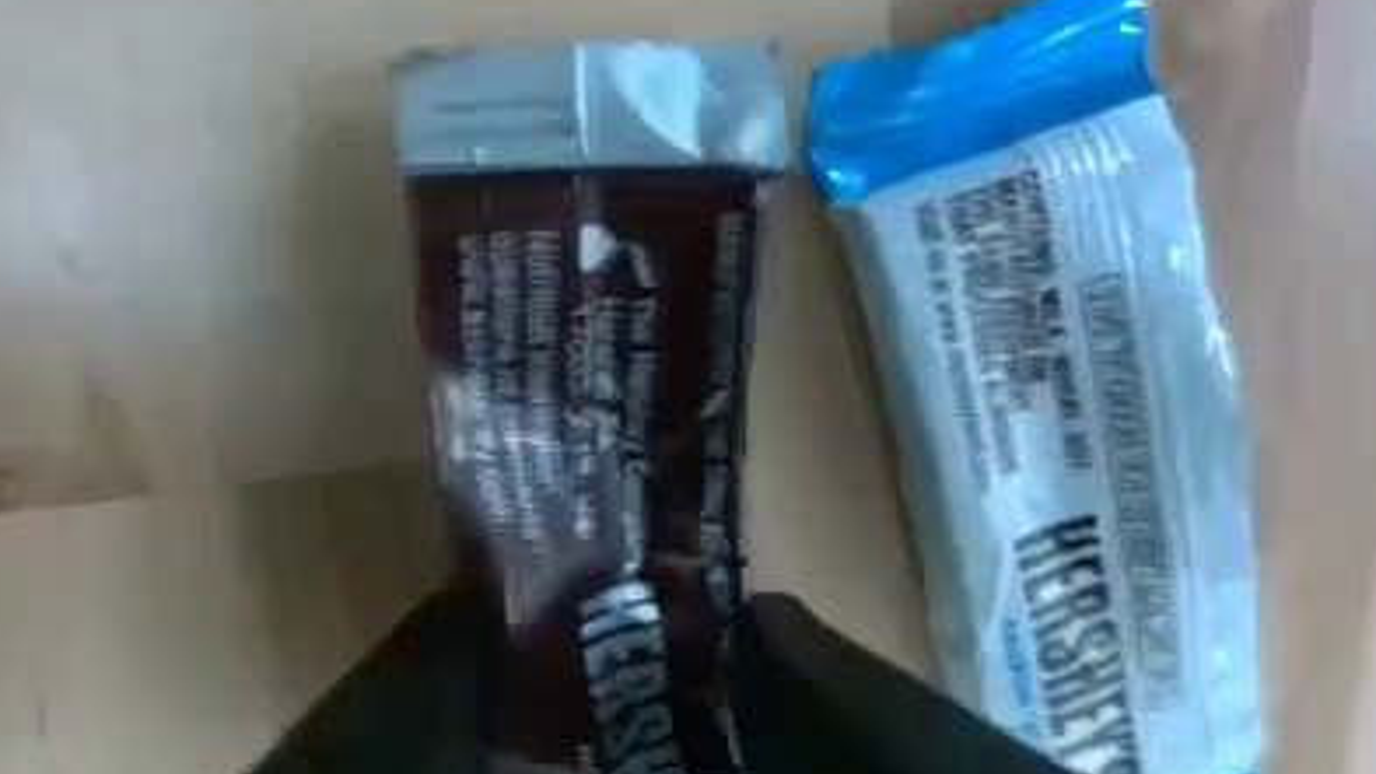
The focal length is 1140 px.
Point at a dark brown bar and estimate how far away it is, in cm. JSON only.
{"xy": [586, 436], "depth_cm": 8.3}
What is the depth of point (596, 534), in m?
0.086
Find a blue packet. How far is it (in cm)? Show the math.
Position in the image: (1055, 436)
Edges: (905, 473), (1237, 387)
Size in the image = √((1237 - 905)² + (473 - 387)²) = 343 px
Physical size ≈ 3.0 cm
Depth = focal length × physical size / size in the image = 1140 × 3.0 / 343 = 10.0 cm
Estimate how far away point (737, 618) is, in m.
0.091
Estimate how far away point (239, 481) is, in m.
0.095
